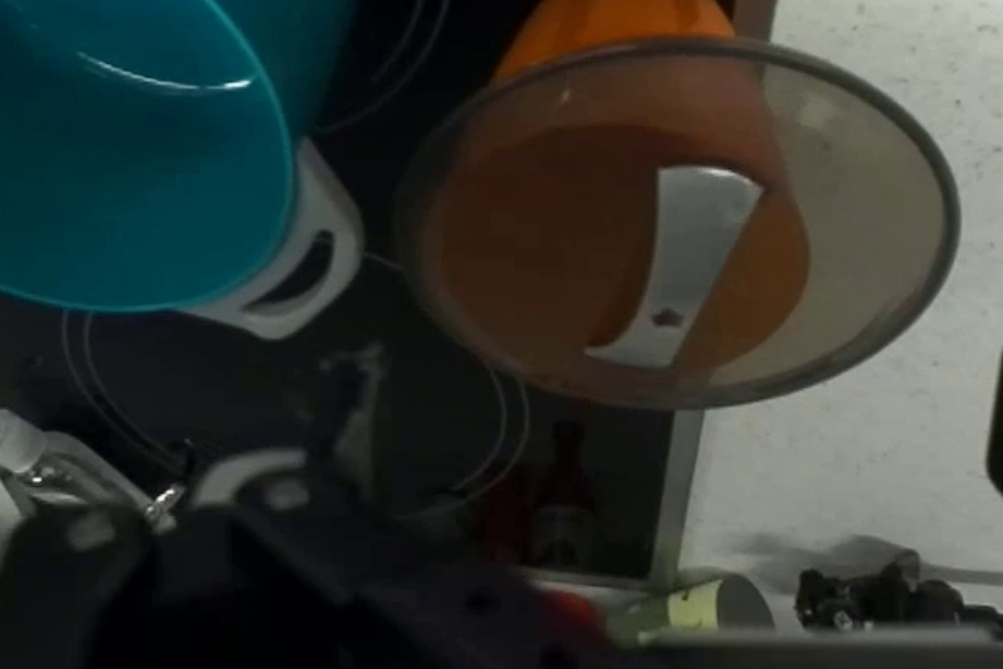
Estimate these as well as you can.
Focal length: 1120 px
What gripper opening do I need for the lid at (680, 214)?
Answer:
about 11.0 centimetres
